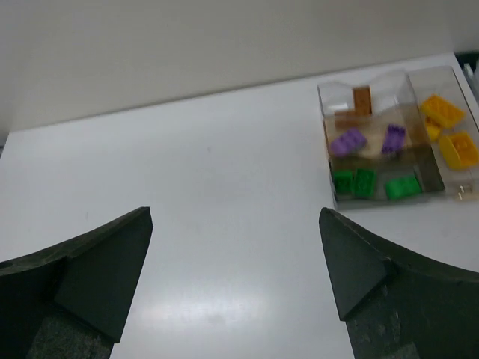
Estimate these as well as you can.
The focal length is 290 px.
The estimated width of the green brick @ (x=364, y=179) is 0.03 m.
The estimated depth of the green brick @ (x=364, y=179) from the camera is 0.51 m.
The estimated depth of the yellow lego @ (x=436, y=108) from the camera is 0.51 m.
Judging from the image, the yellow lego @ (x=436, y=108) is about 0.06 m long.
